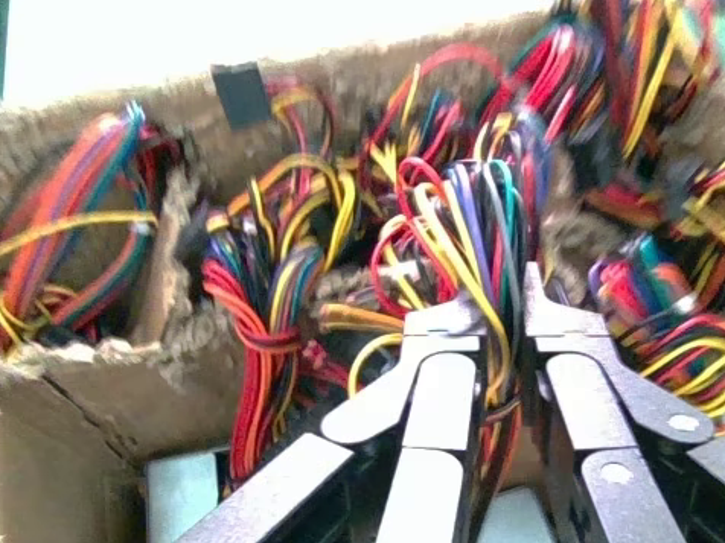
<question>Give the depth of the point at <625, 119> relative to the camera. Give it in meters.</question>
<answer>0.274 meters</answer>
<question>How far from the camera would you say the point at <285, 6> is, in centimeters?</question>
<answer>73.4 centimeters</answer>
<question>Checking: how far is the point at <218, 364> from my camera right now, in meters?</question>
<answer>0.249 meters</answer>
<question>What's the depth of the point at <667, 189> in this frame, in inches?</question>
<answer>9.2 inches</answer>
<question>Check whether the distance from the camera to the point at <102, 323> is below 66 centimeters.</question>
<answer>Yes</answer>
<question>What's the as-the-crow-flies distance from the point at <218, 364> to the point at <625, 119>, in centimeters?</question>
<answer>19.3 centimeters</answer>
